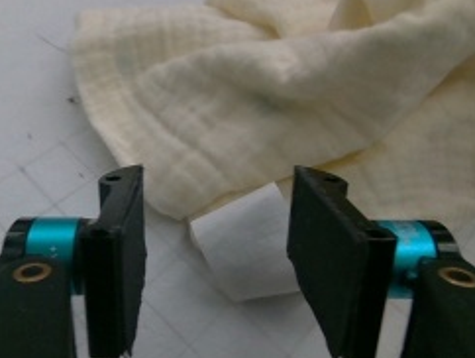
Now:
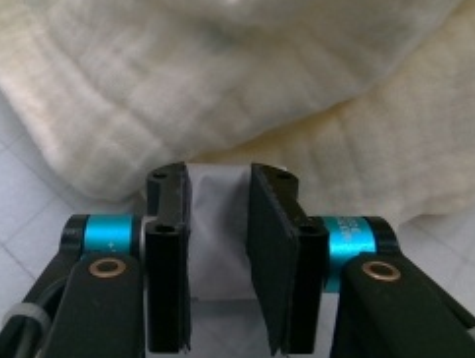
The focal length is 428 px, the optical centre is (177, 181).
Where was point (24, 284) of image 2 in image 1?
hidden
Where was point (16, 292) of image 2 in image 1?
hidden
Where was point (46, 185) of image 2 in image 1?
hidden
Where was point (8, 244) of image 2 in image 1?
hidden
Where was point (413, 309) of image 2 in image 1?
on the gripper
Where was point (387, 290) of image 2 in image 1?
on the gripper
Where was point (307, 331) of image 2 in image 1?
on the gripper
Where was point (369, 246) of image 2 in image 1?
on the gripper
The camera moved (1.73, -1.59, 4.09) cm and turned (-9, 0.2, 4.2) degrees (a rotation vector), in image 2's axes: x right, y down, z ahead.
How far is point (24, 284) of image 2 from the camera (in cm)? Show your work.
Same point in image 1: hidden, so can't triangulate
Depth by eye ≈ 10.9 cm
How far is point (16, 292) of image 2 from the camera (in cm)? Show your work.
Same point in image 1: hidden, so can't triangulate
Depth by eye ≈ 10.8 cm
